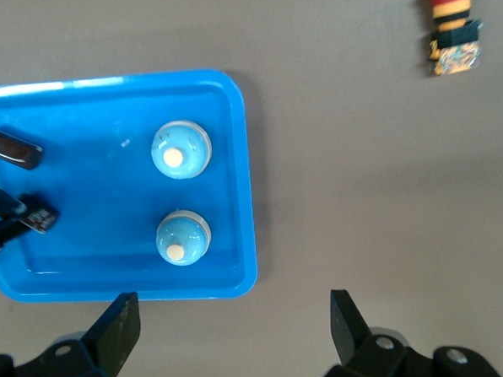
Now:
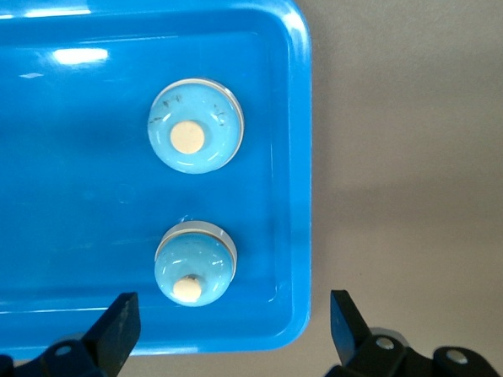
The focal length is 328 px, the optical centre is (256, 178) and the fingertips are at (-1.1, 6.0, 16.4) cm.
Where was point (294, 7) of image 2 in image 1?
[233, 83]
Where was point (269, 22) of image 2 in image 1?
[220, 90]
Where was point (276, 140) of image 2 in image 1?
[230, 157]
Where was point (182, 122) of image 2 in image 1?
[170, 149]
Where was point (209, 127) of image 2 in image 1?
[186, 151]
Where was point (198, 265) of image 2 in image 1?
[182, 237]
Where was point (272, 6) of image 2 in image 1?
[220, 83]
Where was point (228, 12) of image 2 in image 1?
[196, 85]
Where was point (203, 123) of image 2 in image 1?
[182, 149]
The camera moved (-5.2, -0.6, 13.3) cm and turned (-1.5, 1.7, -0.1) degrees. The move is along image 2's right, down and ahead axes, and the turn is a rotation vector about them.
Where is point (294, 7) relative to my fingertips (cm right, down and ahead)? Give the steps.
Same point in image 1: (233, 83)
Lens distortion: small
Corrected for the turn = (233, 83) rotated by (1.5, -1.7, 0.1) degrees = (223, 73)
Shift in x = 223 − 294 = -71 px
Pixels from centre = 223 − 256 = -33 px
Depth = (focal length × move right − pixels from centre × move ahead) ÷ shift = (328 × (-5.2) − (-33) × 13.3) ÷ (-71) = (-1705.6 − (-438.9)) ÷ (-71) = -1266.7 ÷ (-71) = 17.8 cm
Right of the camera ≈ 2.1 cm
Down from the camera ≈ -9.4 cm
Offset = (right, down, depth) − fingertips = (2.1, -9.4, 17.8) − (-1.1, 6.0, 16.4) = (3.2, -15.4, 1.4) cm
Would the fingertips close on that exact spot? no
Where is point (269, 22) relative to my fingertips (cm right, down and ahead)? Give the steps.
Same point in image 1: (220, 90)
Lens distortion: small
Corrected for the turn = (220, 90) rotated by (1.5, -1.7, 0.1) degrees = (210, 80)
Shift in x = 210 − 269 = -59 px
Pixels from centre = 210 − 256 = -46 px
Depth = (focal length × move right − pixels from centre × move ahead) ÷ shift = (328 × (-5.2) − (-46) × 13.3) ÷ (-59) = (-1705.6 − (-611.8)) ÷ (-59) = -1093.8 ÷ (-59) = 18.5 cm
Right of the camera = (x − centre x) × depth ÷ focal length = (269 − 256) × 18.5 ÷ 328 = 0.7 cm
Down from the camera = (y − centre y) × depth ÷ focal length = (22 − 178) × 18.5 ÷ 328 = -8.8 cm
Offset = (right, down, depth) − fingertips = (0.7, -8.8, 18.5) − (-1.1, 6.0, 16.4) = (1.8, -14.8, 2.1) cm
Would the fingertips close on that exact spot? no
